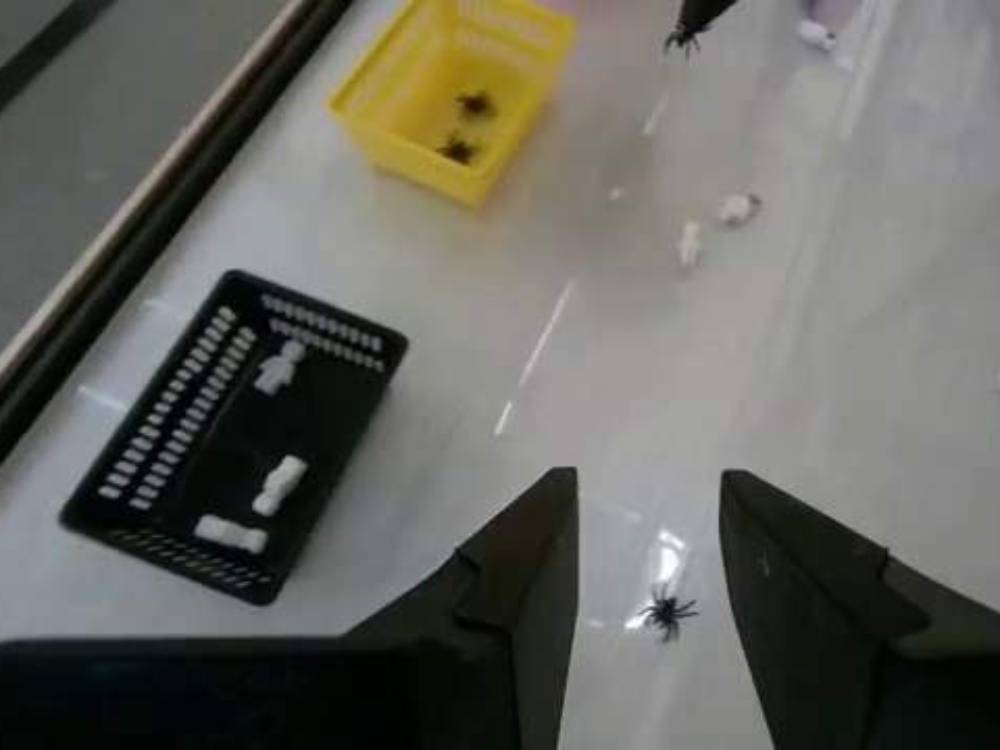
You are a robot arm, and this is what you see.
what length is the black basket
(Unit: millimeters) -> 155
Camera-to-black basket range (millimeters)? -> 391
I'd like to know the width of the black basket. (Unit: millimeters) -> 108
